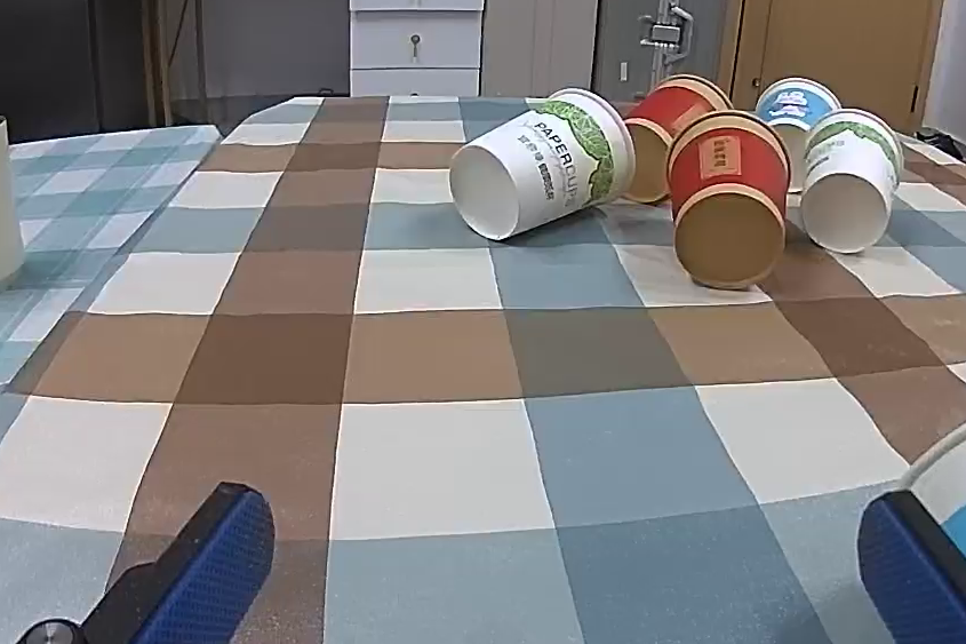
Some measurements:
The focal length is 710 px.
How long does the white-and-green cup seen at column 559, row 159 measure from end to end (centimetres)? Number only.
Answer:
11.7
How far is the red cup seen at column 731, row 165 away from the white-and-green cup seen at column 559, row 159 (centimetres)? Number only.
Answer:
10.1
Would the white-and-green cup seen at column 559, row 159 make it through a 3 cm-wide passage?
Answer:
nope
